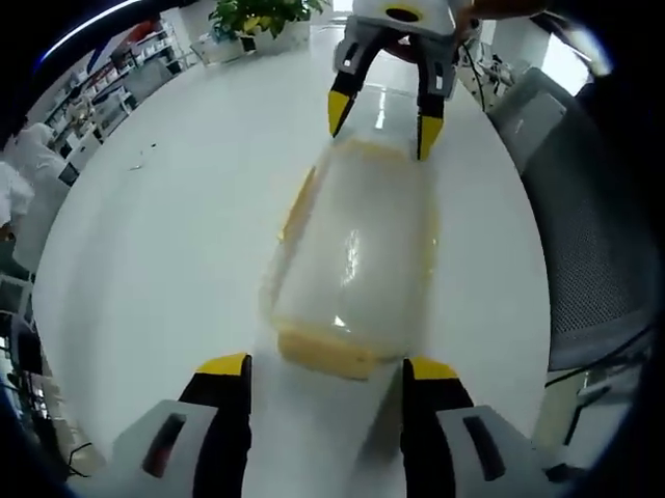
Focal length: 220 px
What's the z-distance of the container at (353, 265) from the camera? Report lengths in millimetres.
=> 159 millimetres
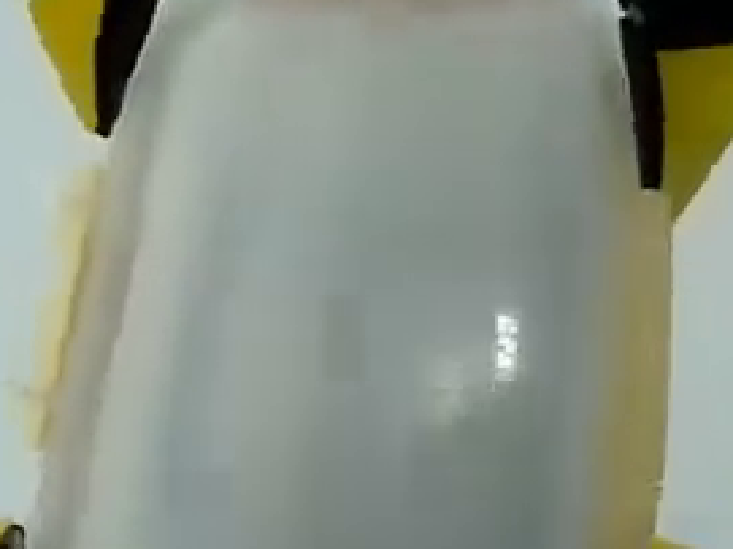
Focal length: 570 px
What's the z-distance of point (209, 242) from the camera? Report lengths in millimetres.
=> 152 millimetres
